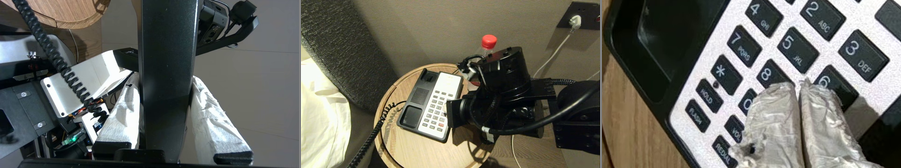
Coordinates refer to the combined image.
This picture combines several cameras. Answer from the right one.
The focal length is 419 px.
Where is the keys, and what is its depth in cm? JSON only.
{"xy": [798, 49], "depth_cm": 14.6}
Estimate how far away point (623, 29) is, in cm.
25.6
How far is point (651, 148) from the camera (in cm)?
26.2
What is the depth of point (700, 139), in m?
0.185
